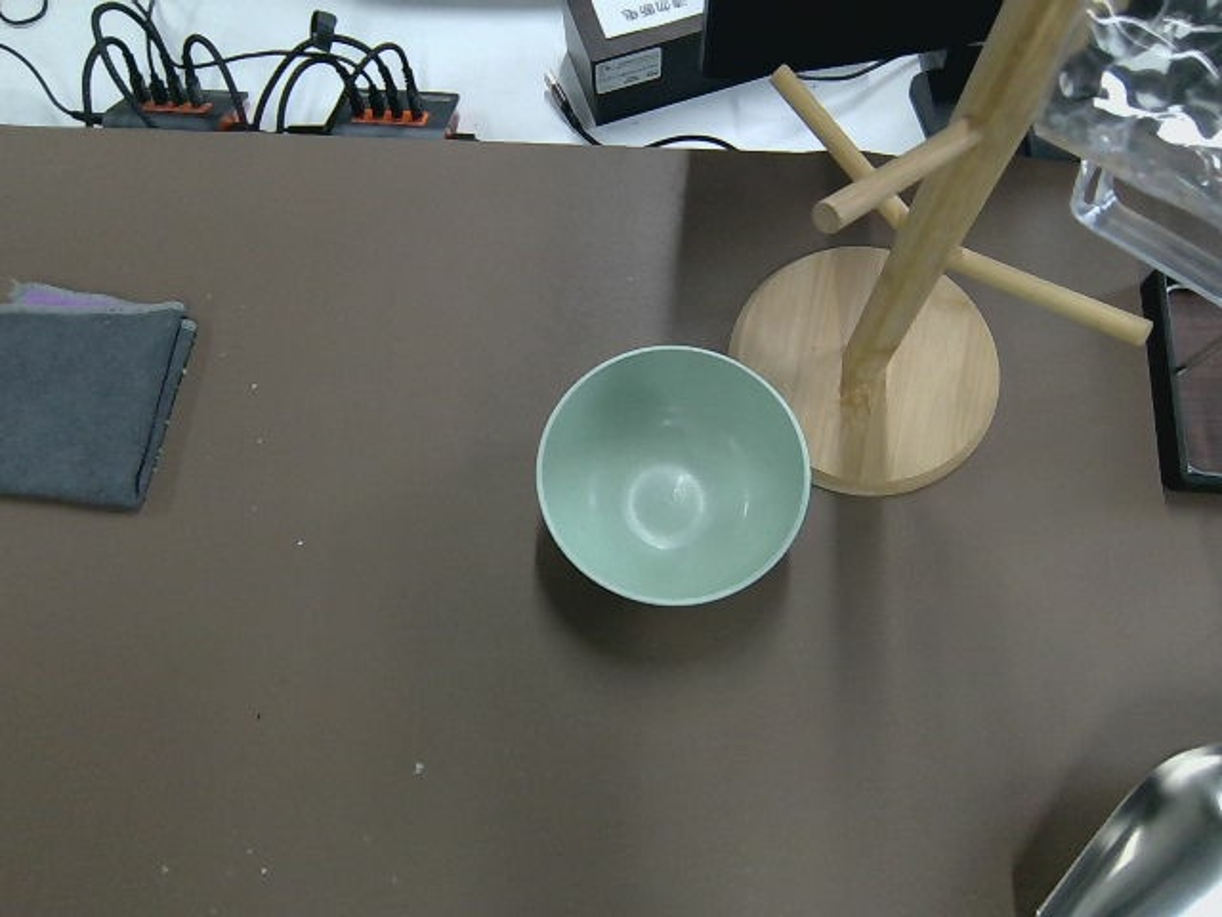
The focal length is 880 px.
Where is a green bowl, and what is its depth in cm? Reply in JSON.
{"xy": [673, 472], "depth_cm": 48.2}
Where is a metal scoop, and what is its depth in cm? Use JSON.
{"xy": [1152, 864], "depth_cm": 40.3}
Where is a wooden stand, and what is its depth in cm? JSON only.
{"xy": [881, 354], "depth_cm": 45.7}
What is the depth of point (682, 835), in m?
0.432
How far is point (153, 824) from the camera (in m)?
0.444
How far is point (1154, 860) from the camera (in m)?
0.404
